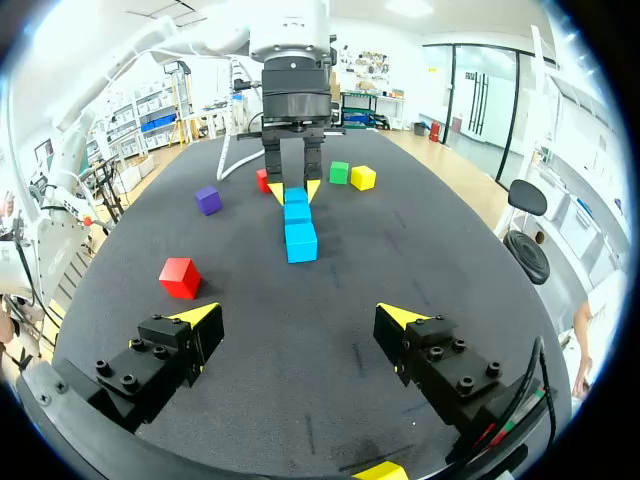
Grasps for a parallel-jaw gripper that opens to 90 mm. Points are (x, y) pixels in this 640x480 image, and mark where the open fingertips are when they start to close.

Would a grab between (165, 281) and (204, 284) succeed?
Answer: Yes

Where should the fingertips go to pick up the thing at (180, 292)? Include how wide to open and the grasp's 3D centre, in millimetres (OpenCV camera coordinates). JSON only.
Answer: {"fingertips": [[165, 297], [198, 265]], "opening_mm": 53, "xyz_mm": [-130, 52, 191]}

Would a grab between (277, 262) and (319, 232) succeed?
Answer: Yes

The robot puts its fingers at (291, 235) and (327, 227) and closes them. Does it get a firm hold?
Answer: No

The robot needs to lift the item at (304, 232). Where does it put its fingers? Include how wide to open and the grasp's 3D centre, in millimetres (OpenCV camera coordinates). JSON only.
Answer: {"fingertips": [[277, 250], [324, 244]], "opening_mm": 52, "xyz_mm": [-6, 16, 231]}

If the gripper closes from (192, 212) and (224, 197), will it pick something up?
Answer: Yes

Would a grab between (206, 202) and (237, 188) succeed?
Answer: No

